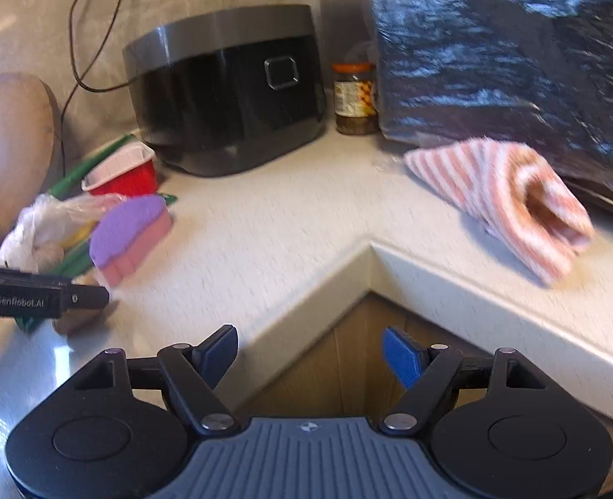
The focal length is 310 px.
Depth estimate for the spot at (286, 119), please.
[A] 787 millimetres
[B] 1122 millimetres
[C] 552 millimetres
[D] 387 millimetres
[D] 387 millimetres
Depth comparison between the spot at (570, 208) and the spot at (378, 313): which is farther?
[A] the spot at (570, 208)
[B] the spot at (378, 313)
[B] the spot at (378, 313)
Which is at less depth: the spot at (173, 239) or the spot at (488, 317)?
[A] the spot at (488, 317)
[B] the spot at (173, 239)
[A] the spot at (488, 317)
Quick one: depth of the spot at (450, 179)?
[A] 125 millimetres
[B] 562 millimetres
[C] 265 millimetres
[C] 265 millimetres
Please report the distance between the lens and the spot at (145, 265).
[A] 467 millimetres
[B] 267 millimetres
[B] 267 millimetres
